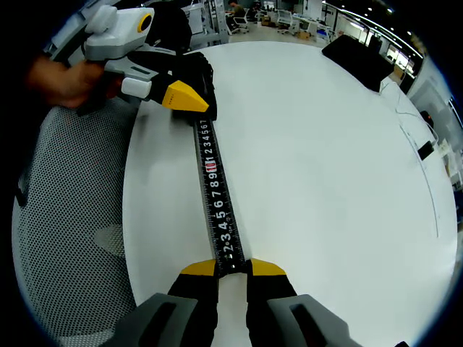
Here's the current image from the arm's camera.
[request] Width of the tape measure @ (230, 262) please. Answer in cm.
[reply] Approximately 2.2 cm
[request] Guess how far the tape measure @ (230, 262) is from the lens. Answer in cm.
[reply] Approximately 10.4 cm
